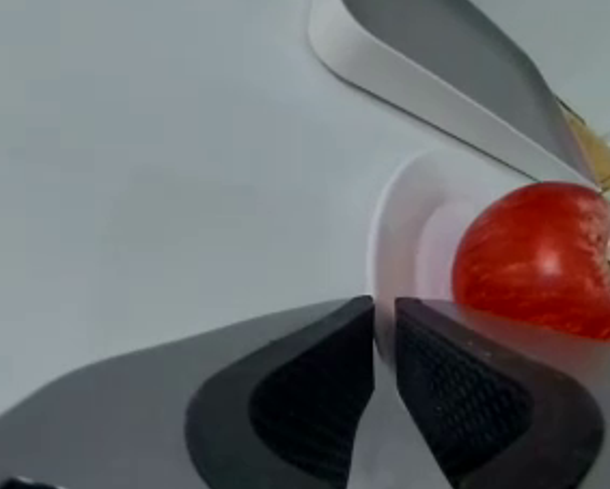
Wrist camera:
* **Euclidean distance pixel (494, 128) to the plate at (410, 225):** 5in
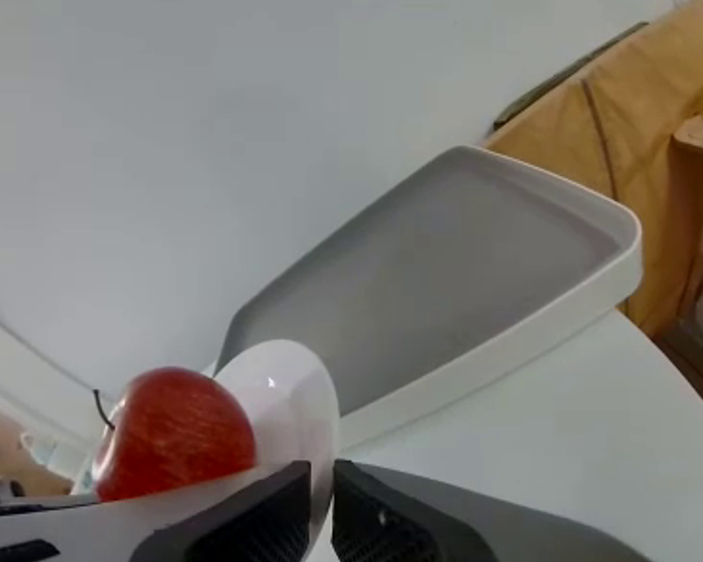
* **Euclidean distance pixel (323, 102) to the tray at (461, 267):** 14in
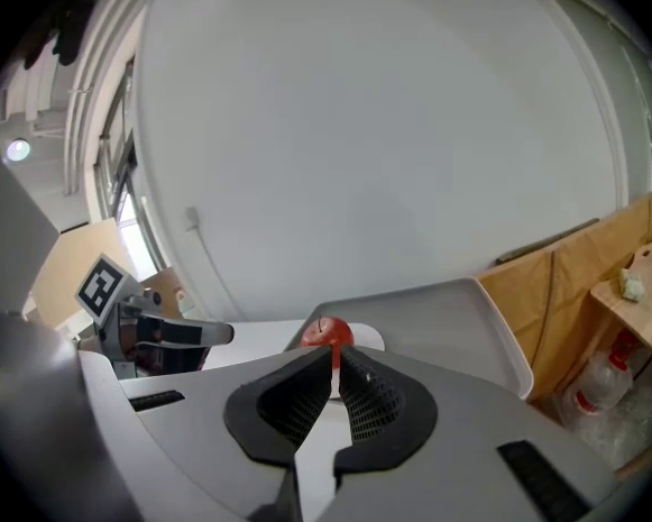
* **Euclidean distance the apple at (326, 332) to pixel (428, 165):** 19in
